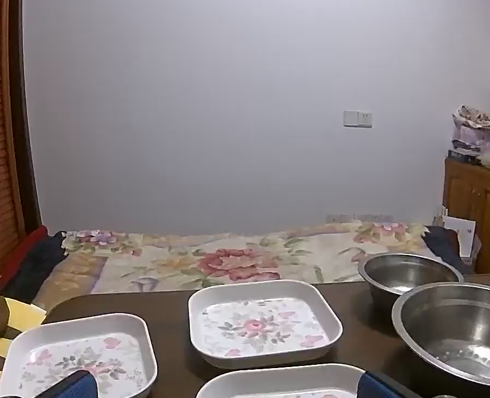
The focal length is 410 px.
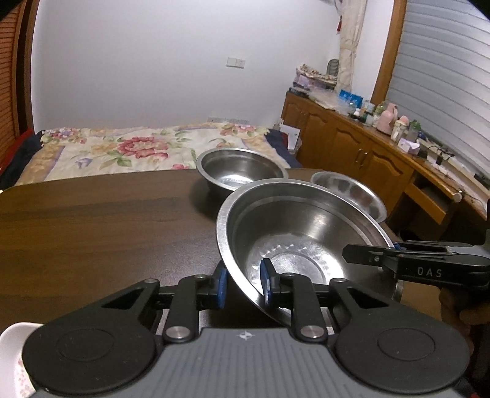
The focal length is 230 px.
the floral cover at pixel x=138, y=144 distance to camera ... 1020 mm.
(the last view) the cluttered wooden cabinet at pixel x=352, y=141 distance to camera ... 1416 mm.
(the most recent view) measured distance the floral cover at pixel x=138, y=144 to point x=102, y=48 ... 1245 mm.
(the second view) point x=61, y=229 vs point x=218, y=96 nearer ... Point x=61, y=229.
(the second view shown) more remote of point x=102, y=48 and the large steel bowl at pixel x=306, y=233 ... Point x=102, y=48.
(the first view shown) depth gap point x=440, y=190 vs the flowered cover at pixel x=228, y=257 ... 993 mm.
